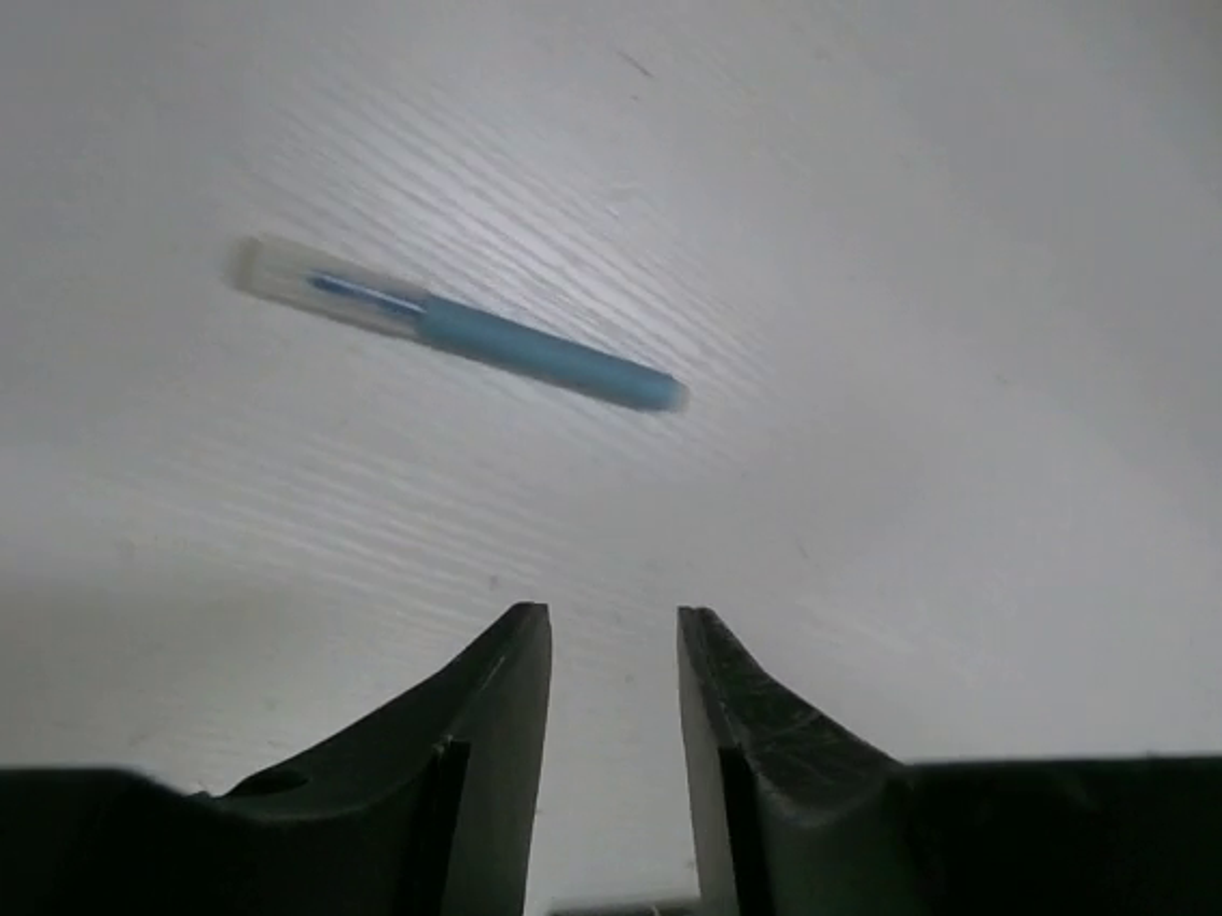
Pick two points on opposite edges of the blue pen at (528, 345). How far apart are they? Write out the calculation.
Real span: about 12.4 cm
Opposite edges: (245, 259), (686, 394)
Apparent span = sqrt((686 - 245)^2 + (394 - 259)^2) = 461 px
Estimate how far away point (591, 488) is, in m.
0.25
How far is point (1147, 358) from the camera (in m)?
0.38
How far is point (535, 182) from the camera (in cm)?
22.1
